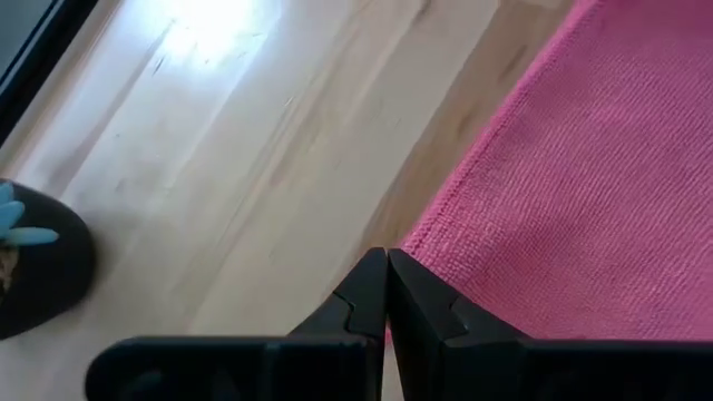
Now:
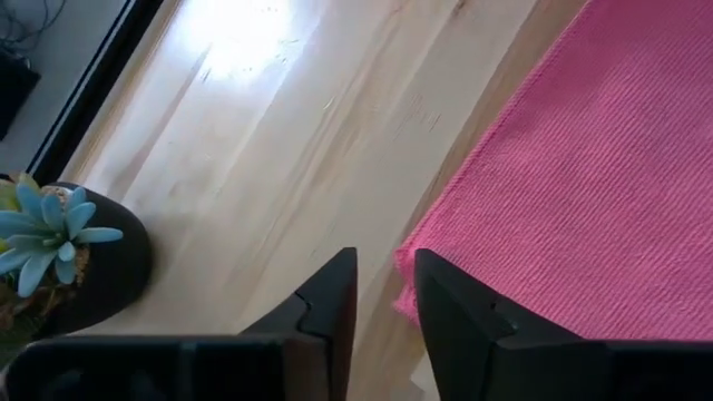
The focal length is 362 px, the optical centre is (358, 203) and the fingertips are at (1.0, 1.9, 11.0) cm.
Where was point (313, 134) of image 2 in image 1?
[272, 133]
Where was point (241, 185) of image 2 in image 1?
[194, 182]
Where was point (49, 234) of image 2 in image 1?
out of view
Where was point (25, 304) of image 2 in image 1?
out of view
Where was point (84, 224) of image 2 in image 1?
[12, 224]
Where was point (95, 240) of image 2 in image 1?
[25, 241]
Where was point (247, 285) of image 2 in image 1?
[200, 288]
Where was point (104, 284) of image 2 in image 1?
[36, 289]
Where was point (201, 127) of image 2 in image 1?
[151, 121]
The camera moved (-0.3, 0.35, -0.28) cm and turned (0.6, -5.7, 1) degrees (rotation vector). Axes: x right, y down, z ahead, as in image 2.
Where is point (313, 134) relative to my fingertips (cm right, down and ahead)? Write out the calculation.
In image 1: (272, 133)
Lens distortion: small
With the camera's turn undone = (272, 133) rotated by (-0.6, 5.7, -1) degrees = (308, 139)
Disparity in x = 308 − 313 = -5 px, too small to triangulate
Depth by eye ≈ 24.3 cm
Right of the camera = (x − centre x) × depth / focal length = (313 − 358) × 24.3 / 362 = -3.0 cm
Down from the camera = (y − centre y) × depth / focal length = (134 − 203) × 24.3 / 362 = -4.6 cm
From the fingertips = (right, down, depth) − fingertips = (-3.0, -4.6, 24.3) − (1.0, 1.9, 11.0) = (-4.0, -6.5, 13.3) cm
Would the fingertips close on that exact spot? no
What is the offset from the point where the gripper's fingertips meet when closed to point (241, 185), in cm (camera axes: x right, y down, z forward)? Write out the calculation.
In image 1: (194, 182)
Lens distortion: small
With the camera's turn undone = (194, 182) rotated by (-0.6, 5.7, -1) degrees = (235, 189)
Disparity in x = 235 − 241 = -6 px, too small to triangulate
Depth by eye ≈ 25.6 cm
Right of the camera = (x − centre x) × depth / focal length = (241 − 358) × 25.6 / 362 = -8.3 cm
Down from the camera = (y − centre y) × depth / focal length = (185 − 203) × 25.6 / 362 = -1.3 cm
From the fingertips = (right, down, depth) − fingertips = (-8.3, -1.3, 25.6) − (1.0, 1.9, 11.0) = (-9.3, -3.2, 14.6) cm
Would the fingertips close on that exact spot? no
